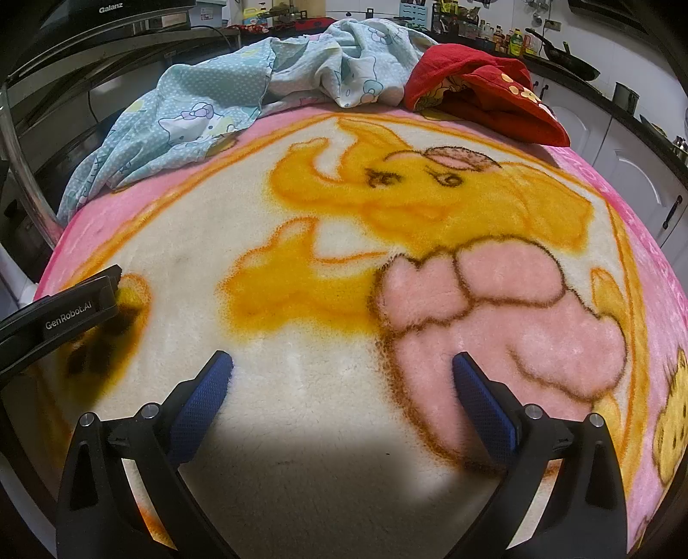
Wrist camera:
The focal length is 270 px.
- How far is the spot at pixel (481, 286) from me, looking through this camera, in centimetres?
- Approximately 12.7 centimetres
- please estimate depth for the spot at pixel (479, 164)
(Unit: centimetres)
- Approximately 20.7 centimetres
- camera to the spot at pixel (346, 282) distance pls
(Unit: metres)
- Approximately 0.128 metres
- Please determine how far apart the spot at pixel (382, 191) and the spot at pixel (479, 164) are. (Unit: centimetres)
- Approximately 11.8 centimetres
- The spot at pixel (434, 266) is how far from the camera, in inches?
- Approximately 5.3 inches
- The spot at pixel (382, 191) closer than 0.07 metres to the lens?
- No
